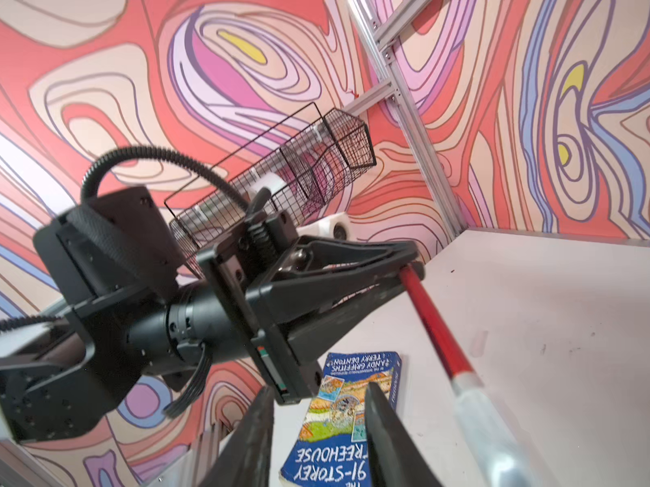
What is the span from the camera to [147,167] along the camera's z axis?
519 millimetres

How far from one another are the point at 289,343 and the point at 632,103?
20.01 inches

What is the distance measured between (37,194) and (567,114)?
887mm

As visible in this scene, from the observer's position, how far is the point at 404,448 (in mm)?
67

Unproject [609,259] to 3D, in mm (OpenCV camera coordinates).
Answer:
(414, 21, 402)

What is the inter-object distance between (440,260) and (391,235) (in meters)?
0.130

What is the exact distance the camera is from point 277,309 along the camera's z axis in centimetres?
13.9

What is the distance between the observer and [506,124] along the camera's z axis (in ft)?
1.640

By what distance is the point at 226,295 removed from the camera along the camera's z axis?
146mm

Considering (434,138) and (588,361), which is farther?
(434,138)

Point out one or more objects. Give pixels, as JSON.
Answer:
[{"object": "red carving knife", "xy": [430, 320]}, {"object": "translucent protective cap", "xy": [480, 421]}]

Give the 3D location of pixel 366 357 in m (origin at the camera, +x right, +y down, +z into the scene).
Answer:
(0.070, 0.182, 0.466)

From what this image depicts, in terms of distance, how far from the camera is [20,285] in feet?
1.586

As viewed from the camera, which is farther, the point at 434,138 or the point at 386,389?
the point at 434,138

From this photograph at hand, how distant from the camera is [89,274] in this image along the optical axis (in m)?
0.168

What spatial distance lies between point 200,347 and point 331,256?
0.323ft

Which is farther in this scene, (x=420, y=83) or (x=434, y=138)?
(x=434, y=138)

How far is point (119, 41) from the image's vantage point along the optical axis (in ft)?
1.607
